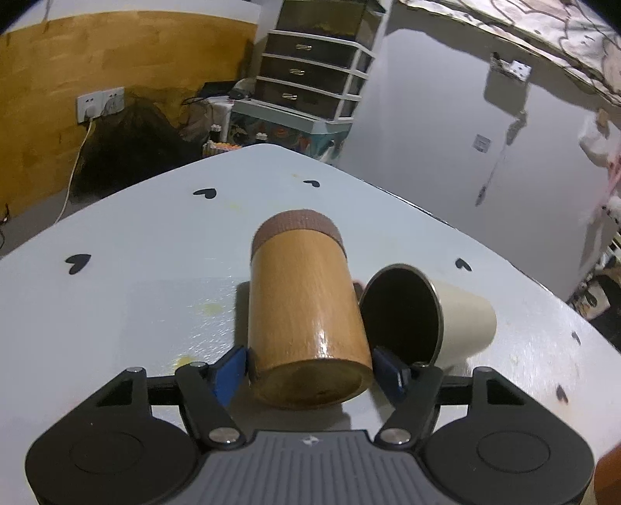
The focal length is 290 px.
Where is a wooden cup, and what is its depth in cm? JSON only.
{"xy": [307, 339], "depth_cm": 12.8}
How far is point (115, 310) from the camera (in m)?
0.190
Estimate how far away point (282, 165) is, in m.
0.450
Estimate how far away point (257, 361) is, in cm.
13.0
